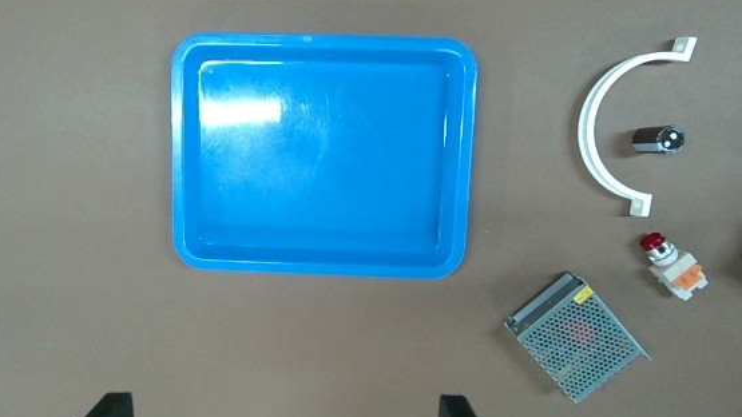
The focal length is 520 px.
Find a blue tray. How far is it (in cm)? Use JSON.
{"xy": [321, 147], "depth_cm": 60.5}
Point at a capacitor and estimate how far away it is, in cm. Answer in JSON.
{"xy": [657, 138], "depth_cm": 54.7}
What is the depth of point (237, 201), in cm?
61.8
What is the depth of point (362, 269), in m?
0.604
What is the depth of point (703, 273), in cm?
60.8
